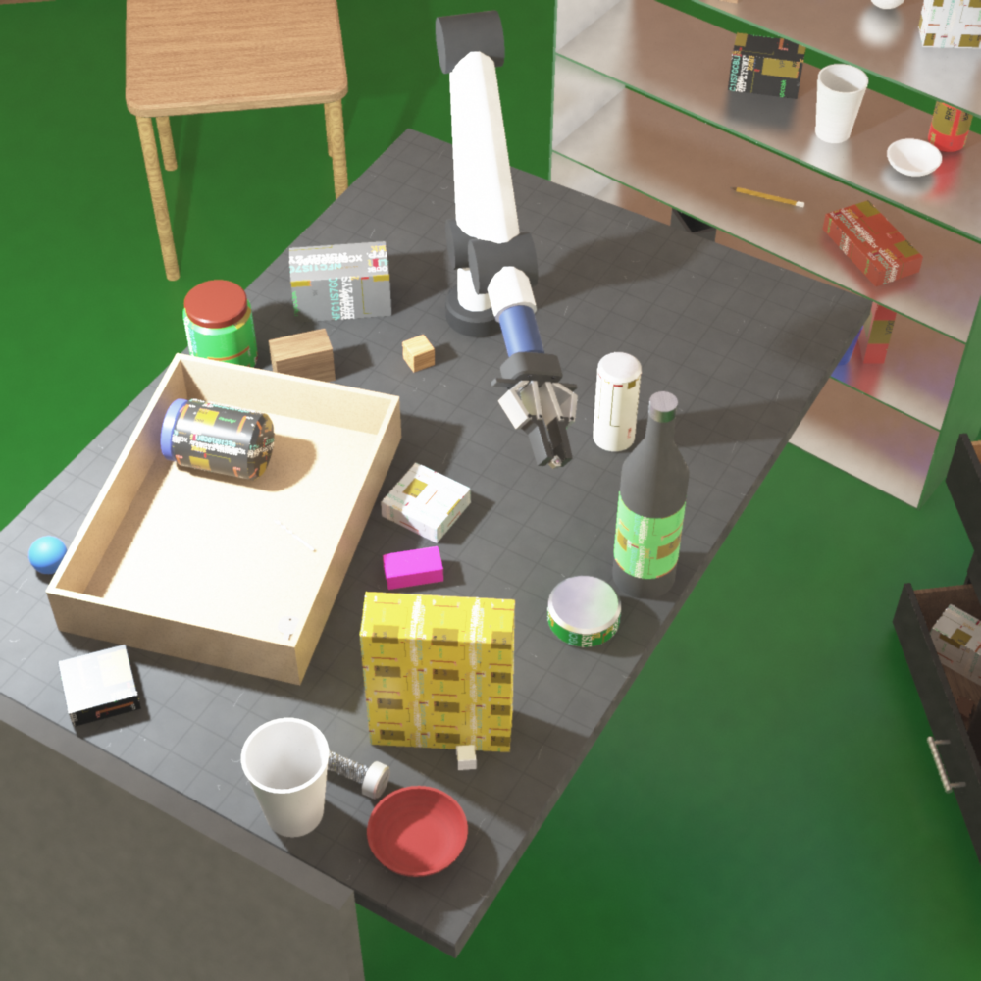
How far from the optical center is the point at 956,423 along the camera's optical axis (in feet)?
10.301

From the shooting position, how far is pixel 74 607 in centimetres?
193.7

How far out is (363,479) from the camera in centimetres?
203.9

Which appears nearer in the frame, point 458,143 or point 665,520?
point 665,520

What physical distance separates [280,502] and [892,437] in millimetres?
1646

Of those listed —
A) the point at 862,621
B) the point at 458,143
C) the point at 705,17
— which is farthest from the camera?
the point at 705,17

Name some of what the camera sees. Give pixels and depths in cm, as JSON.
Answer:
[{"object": "block", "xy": [419, 353], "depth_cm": 224.2}]

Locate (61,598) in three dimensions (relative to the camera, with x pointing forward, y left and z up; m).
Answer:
(1.930, 0.491, -0.124)

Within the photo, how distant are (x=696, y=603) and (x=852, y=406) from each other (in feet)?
2.001

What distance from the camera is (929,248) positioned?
3.064 meters

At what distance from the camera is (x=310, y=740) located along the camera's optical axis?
1.776 metres

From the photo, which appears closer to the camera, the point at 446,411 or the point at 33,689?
the point at 33,689

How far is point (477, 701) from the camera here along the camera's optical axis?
5.915 ft

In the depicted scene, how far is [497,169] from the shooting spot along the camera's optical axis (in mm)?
2008

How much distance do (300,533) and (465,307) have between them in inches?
16.58

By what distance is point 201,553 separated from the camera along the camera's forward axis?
6.743 ft

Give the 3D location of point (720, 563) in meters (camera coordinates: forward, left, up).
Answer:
(3.155, -0.430, -0.137)

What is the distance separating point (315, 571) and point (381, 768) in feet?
1.025
